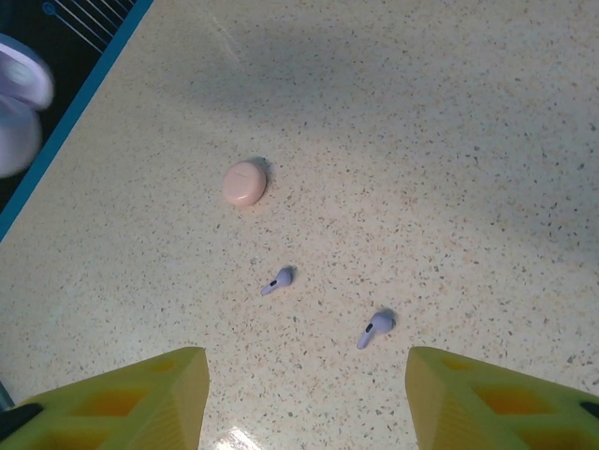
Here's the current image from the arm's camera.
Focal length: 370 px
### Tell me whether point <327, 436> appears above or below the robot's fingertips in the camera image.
Below.

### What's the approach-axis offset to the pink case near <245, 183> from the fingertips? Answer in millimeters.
About 281 millimeters.

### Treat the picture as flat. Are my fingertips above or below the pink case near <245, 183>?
Below.

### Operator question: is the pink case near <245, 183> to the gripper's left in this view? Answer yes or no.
Yes.

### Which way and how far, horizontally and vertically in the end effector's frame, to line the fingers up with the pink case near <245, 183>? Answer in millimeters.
58 millimeters left and 49 millimeters down.

